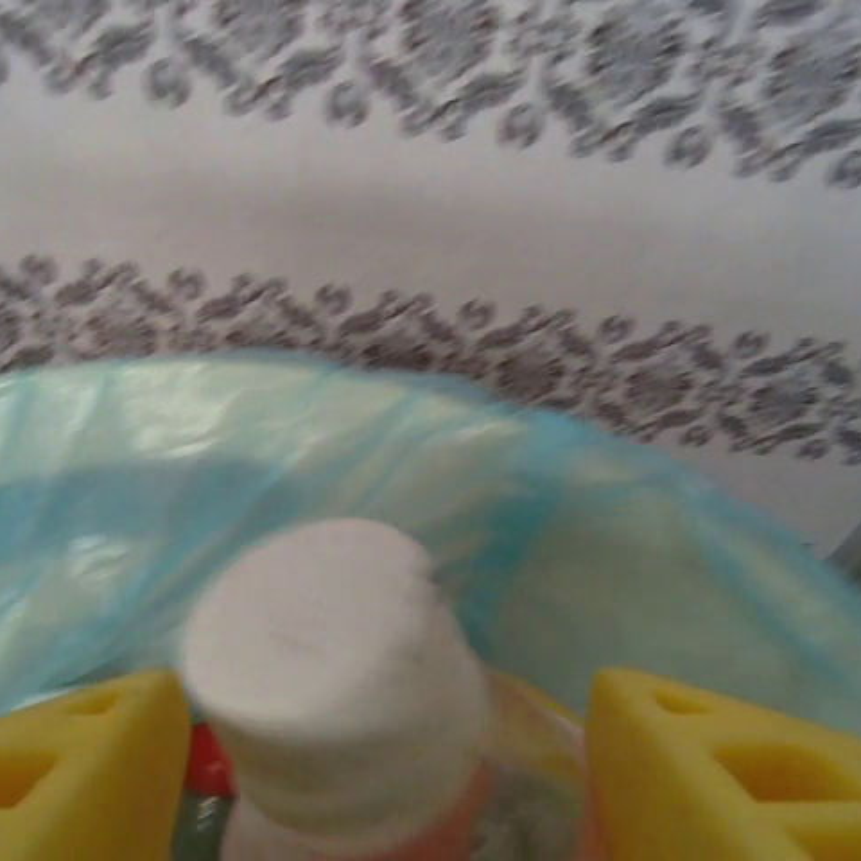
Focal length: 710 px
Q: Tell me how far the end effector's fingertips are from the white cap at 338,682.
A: 0.015 m
